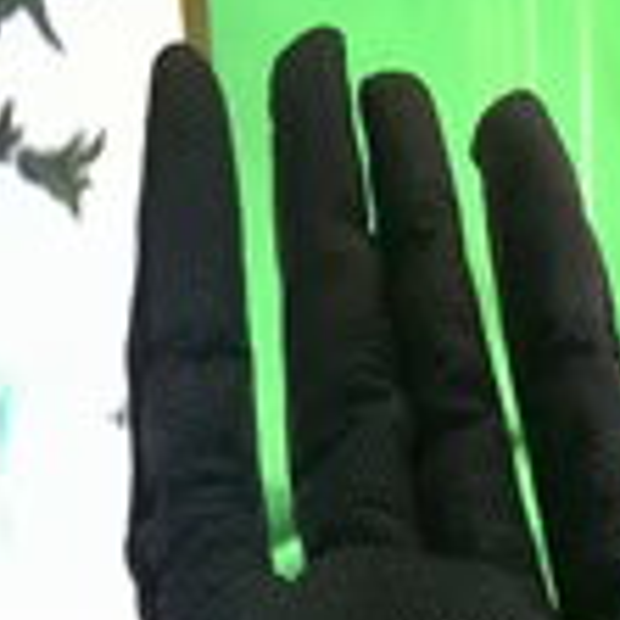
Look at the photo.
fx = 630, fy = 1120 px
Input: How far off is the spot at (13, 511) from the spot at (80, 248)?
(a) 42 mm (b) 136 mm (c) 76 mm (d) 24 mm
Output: c
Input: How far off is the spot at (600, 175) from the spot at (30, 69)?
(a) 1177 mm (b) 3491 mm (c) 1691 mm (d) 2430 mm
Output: a
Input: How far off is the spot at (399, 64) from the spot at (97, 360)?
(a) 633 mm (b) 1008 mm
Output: b
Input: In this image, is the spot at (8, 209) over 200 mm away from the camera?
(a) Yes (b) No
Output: a
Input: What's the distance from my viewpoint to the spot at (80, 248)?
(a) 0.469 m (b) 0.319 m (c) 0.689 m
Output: b
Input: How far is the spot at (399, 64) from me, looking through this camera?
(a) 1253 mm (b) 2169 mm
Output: a
